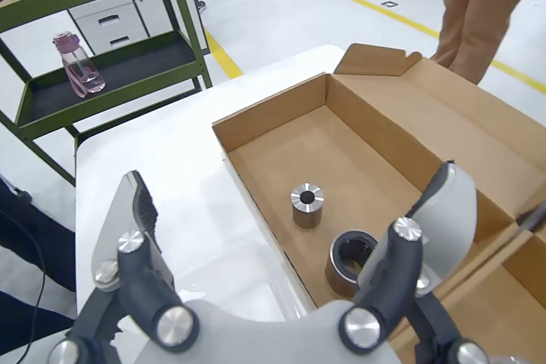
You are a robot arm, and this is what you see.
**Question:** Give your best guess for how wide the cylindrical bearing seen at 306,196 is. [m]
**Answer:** approx. 0.04 metres

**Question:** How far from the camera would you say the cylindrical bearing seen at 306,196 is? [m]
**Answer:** approx. 0.30 metres

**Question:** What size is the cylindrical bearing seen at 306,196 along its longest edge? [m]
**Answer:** approx. 0.06 metres

